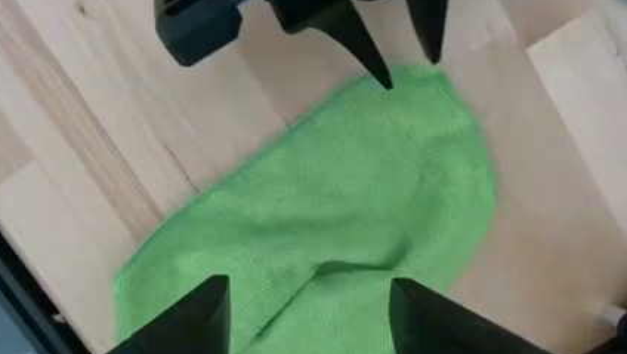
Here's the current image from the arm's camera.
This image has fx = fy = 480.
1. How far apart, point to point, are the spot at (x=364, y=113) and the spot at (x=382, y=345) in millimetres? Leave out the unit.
134
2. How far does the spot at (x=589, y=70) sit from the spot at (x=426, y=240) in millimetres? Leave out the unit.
142
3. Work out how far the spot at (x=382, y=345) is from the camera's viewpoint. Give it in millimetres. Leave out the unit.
273
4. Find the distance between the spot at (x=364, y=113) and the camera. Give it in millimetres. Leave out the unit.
288
